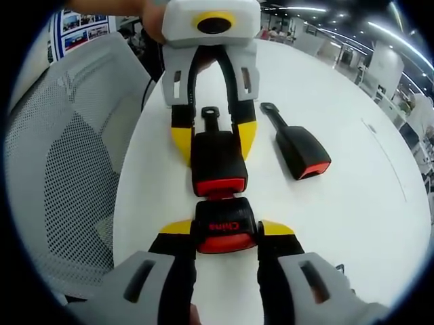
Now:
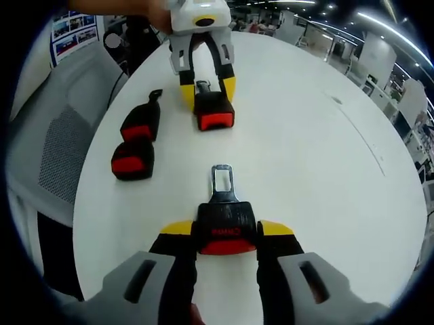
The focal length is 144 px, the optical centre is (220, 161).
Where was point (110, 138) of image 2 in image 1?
[157, 174]
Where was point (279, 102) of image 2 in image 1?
[337, 135]
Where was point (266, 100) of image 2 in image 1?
[328, 133]
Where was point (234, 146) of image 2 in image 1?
[322, 194]
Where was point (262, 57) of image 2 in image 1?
[301, 73]
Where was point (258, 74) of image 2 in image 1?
[310, 98]
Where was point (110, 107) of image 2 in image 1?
[142, 120]
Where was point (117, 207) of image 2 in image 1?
[206, 284]
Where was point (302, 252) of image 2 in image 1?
on the gripper
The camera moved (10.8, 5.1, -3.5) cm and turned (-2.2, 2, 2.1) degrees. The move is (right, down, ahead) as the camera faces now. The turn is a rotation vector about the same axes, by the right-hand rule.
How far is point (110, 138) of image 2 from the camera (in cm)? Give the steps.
In image 1: (157, 174)
Lens distortion: too large to triangulate
Depth by eye ~ 18.8 cm
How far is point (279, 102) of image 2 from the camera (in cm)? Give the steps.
In image 1: (337, 135)
Lens distortion: too large to triangulate
Depth by eye ~ 26.0 cm
